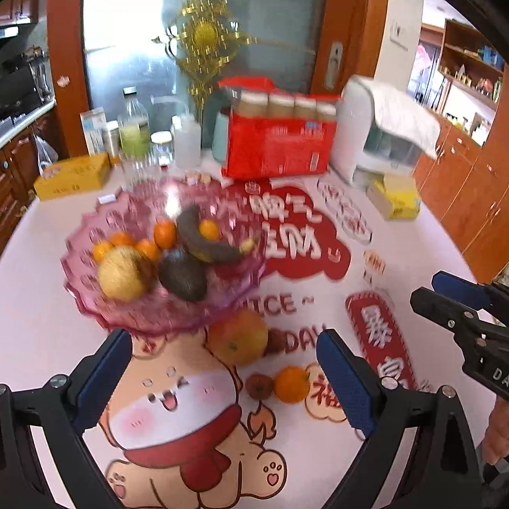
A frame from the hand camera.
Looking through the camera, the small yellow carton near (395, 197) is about 46.2 cm away.
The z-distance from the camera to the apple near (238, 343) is 24.4 cm.
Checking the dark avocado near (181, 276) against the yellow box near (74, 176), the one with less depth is the dark avocado.
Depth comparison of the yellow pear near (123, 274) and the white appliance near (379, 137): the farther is the white appliance.
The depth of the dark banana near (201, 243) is 32.0 cm.
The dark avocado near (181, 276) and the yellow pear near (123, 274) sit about 7.0 cm from each other.
